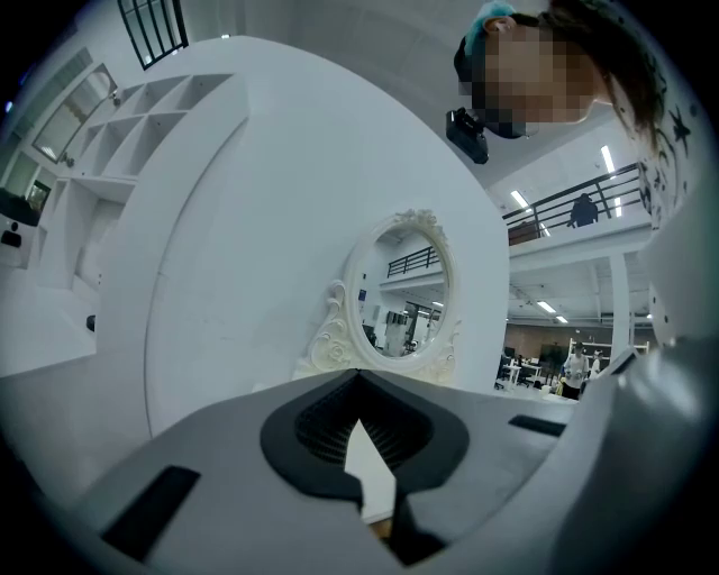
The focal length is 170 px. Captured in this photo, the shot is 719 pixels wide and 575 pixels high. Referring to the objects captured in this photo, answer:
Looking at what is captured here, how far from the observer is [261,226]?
1.815 feet

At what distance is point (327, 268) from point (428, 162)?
0.884 meters

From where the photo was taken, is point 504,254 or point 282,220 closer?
point 282,220

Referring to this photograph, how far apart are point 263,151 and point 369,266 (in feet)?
2.272

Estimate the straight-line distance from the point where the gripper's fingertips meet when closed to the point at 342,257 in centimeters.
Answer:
55.4

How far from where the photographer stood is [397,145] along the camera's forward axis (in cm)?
76.8

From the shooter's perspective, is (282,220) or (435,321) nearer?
(282,220)

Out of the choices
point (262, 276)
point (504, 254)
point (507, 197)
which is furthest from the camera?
point (507, 197)

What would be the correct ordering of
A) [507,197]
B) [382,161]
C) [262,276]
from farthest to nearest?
[507,197] > [382,161] > [262,276]

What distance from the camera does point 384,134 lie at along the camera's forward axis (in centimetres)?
75.2

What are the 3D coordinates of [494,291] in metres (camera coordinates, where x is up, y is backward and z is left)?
(-0.022, -0.912, -0.870)

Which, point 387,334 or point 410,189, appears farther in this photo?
point 410,189

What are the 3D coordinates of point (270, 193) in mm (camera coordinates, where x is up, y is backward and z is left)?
(367, -567, 342)

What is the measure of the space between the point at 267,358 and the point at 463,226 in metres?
1.149

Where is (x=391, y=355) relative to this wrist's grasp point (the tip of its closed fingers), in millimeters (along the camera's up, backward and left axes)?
(-219, -539, -126)

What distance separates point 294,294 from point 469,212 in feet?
3.533

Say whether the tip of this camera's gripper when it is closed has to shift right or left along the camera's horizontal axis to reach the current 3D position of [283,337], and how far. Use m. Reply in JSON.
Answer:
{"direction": "left", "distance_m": 0.268}

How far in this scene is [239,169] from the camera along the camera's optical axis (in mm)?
532

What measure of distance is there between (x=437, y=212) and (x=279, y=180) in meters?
0.766

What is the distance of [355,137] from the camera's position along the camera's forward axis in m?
0.694

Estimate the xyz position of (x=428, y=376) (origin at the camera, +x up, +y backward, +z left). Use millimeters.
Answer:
(-391, -665, -309)

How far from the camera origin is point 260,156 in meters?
0.558

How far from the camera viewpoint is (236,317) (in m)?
0.510

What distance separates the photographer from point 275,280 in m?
0.559

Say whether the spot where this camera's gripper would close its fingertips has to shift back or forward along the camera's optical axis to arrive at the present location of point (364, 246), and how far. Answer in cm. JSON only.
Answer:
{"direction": "forward", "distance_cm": 51.3}

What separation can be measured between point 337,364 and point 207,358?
1.564 ft

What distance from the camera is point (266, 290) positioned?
548 mm
